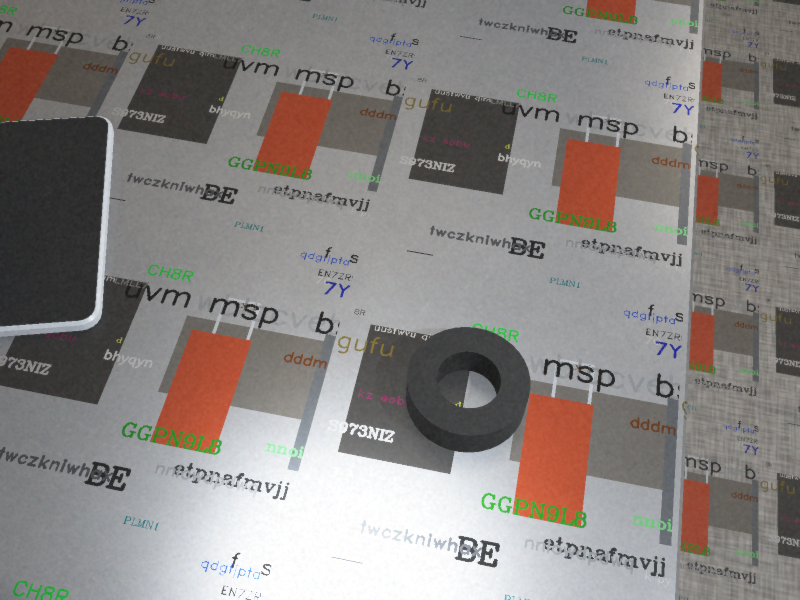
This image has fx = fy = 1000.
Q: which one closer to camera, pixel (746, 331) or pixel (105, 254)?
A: pixel (105, 254)
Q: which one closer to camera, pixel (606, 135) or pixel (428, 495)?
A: pixel (428, 495)
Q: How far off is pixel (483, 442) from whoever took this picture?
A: around 19.1 in
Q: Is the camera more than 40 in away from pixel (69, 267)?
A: no
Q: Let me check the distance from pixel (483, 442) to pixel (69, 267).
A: around 9.5 in
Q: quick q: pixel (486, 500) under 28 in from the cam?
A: yes
